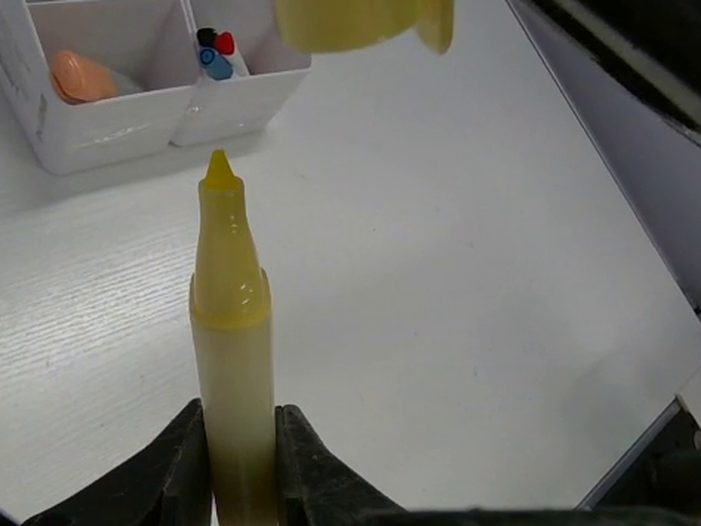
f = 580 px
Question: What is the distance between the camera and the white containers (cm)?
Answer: Depth: 34.8 cm.

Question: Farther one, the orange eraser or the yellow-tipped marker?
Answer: The orange eraser is further.

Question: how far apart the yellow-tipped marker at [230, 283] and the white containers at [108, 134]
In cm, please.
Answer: Looks like 29.6 cm.

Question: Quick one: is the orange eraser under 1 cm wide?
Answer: Nope

